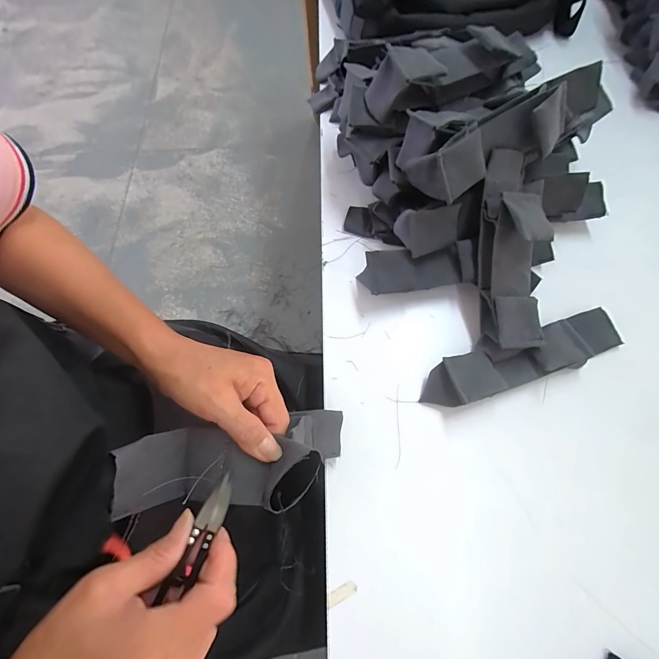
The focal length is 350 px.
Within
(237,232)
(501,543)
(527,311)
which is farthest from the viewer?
(237,232)

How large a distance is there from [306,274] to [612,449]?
3.491ft

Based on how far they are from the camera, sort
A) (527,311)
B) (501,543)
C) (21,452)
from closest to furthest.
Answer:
(21,452) → (501,543) → (527,311)

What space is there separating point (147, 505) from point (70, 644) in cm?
6.5

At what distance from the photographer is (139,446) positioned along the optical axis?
20.9cm

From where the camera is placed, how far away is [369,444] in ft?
1.100

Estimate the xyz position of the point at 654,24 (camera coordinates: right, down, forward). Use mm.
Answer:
(464, -436, 501)

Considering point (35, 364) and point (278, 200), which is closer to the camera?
point (35, 364)

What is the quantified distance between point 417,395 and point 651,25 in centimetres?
64.9

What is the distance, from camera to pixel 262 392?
0.796 feet

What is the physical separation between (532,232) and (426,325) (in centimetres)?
13.2

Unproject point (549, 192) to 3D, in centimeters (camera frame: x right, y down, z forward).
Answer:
(23.0, -14.4, 36.8)

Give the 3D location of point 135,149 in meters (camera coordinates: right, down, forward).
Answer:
(-0.948, -0.883, 1.718)

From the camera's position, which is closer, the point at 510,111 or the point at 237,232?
the point at 510,111

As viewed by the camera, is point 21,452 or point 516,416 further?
point 516,416

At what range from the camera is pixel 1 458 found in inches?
7.17

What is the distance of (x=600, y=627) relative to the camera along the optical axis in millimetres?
280

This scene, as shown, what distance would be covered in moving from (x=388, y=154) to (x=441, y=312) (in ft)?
0.582

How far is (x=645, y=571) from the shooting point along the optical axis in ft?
0.994

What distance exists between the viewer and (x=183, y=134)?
1.823 metres

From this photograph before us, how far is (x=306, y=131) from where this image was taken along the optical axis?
1.663m

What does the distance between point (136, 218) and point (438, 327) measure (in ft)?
4.974

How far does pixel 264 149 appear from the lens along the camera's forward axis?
69.00 inches
